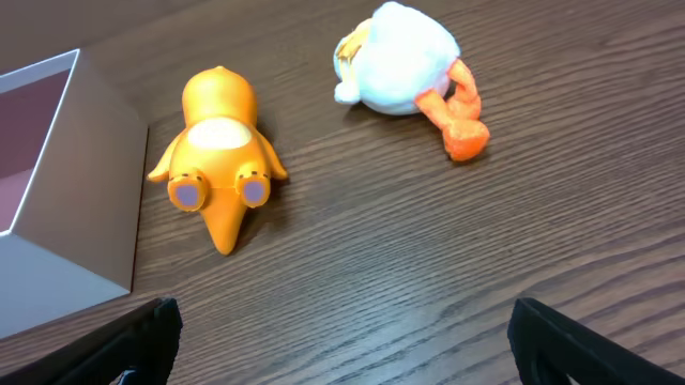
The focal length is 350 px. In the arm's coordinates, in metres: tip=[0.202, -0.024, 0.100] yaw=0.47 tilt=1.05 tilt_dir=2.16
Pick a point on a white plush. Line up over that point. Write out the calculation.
White plush: pixel (408, 54)
Going straight down, the gripper lands at: (379, 376)
Offset right in the picture ≈ 0.037 m
Offset up in the picture ≈ 0.191 m
Picture right, in the arm's axes = (cos(yaw), sin(yaw)) = (cos(0.47), sin(0.47)) = (0.892, 0.453)
Picture up, in the arm's axes = (-sin(yaw), cos(yaw)) = (-0.453, 0.892)
Move = offset right × picture right + offset up × picture up = 0.037 × (0.892, 0.453) + 0.191 × (-0.453, 0.892) = (-0.054, 0.187) m
Target = tip + move = (0.202, -0.024) + (-0.054, 0.187) = (0.148, 0.163) m
Distance to move = √((-0.054)² + 0.187²) = 0.195 m
Lined up to begin with (within 0.02 m)? 0.195 ≥ 0.02, so no
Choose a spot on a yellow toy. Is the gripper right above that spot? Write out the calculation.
Yellow toy: pixel (219, 162)
Going straight down, the gripper lands at: (379, 376)
Offset right in the picture ≈ -0.090 m
Offset up in the picture ≈ 0.115 m
Picture right, in the arm's axes = (cos(yaw), sin(yaw)) = (cos(0.47), sin(0.47)) = (0.892, 0.453)
Picture up, in the arm's axes = (-sin(yaw), cos(yaw)) = (-0.453, 0.892)
Move = offset right × picture right + offset up × picture up = -0.090 × (0.892, 0.453) + 0.115 × (-0.453, 0.892) = (-0.132, 0.062) m
Target = tip + move = (0.202, -0.024) + (-0.132, 0.062) = (0.070, 0.038) m
Distance to move = √((-0.132)² + 0.062²) = 0.146 m
Lined up (within 0.02 m)? 0.146 ≥ 0.02, so no
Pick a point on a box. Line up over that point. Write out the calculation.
Box: pixel (72, 129)
Going straight down, the gripper lands at: (379, 376)
Offset right in the picture ≈ -0.207 m
Offset up in the picture ≈ 0.151 m
Picture right, in the arm's axes = (cos(yaw), sin(yaw)) = (cos(0.47), sin(0.47)) = (0.892, 0.453)
Picture up, in the arm's axes = (-sin(yaw), cos(yaw)) = (-0.453, 0.892)
Move = offset right × picture right + offset up × picture up = -0.207 × (0.892, 0.453) + 0.151 × (-0.453, 0.892) = (-0.253, 0.041) m
Target = tip + move = (0.202, -0.024) + (-0.253, 0.041) = (-0.051, 0.017) m
Distance to move = √((-0.253)² + 0.041²) = 0.256 m
Lined up to begin with (within 0.02 m)? 0.256 ≥ 0.02, so no
